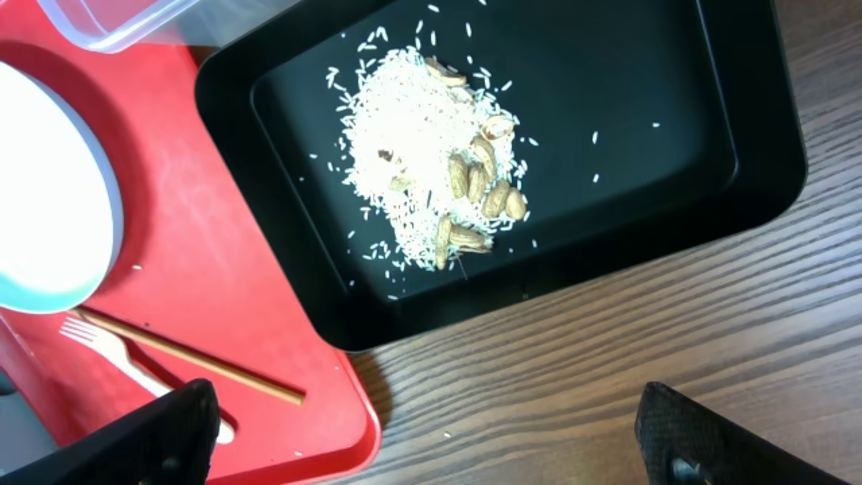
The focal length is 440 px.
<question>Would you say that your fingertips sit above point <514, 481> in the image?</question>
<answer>Yes.</answer>
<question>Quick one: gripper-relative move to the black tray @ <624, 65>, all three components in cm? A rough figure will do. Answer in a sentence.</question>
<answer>The fingertips need to go 10 cm to the right, 6 cm up and 18 cm forward.</answer>
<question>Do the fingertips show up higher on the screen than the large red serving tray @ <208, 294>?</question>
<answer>No.</answer>
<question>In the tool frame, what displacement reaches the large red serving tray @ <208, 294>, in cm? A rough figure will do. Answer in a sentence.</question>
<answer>The gripper should go 16 cm to the left, 10 cm down and 21 cm forward.</answer>
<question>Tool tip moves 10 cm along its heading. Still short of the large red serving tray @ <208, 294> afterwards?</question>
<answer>yes</answer>
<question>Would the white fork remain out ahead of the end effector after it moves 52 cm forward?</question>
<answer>no</answer>
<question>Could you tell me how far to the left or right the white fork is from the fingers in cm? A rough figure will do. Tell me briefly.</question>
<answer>It comes to 27 cm to the left.</answer>
